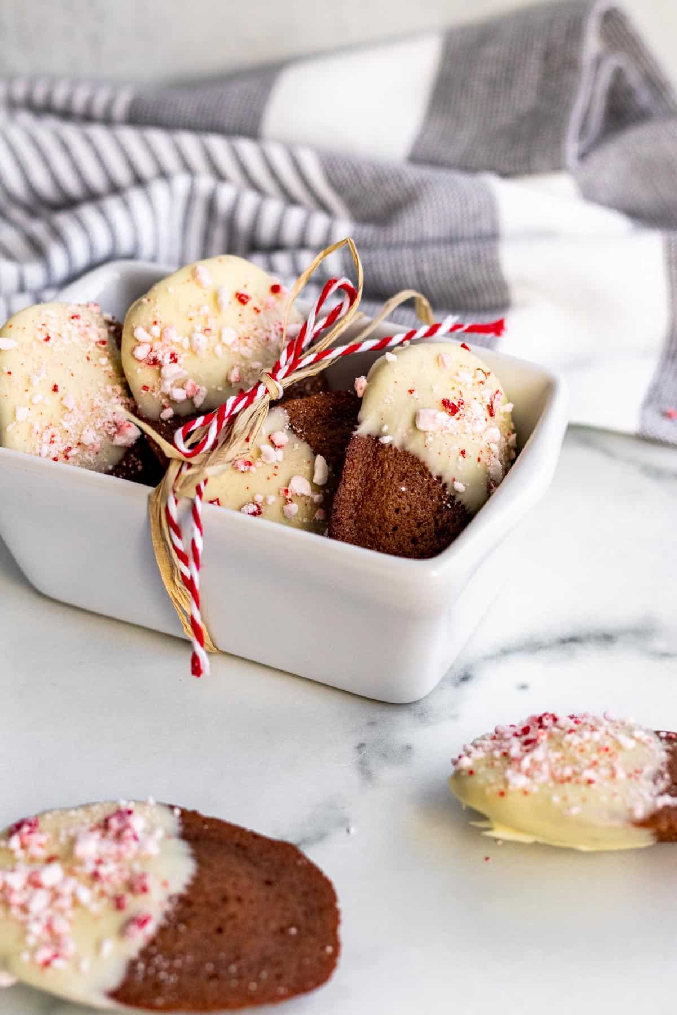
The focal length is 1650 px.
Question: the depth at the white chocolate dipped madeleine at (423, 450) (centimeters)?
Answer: Maybe 46.6 cm.

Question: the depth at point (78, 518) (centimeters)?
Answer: Maybe 47.6 cm.

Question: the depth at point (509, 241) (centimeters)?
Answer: Maybe 65.0 cm.

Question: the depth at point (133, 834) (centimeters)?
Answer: Maybe 41.0 cm.

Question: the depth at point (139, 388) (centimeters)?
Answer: Maybe 50.0 cm.

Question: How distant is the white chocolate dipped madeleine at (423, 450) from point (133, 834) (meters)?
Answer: Roughly 0.135 m.

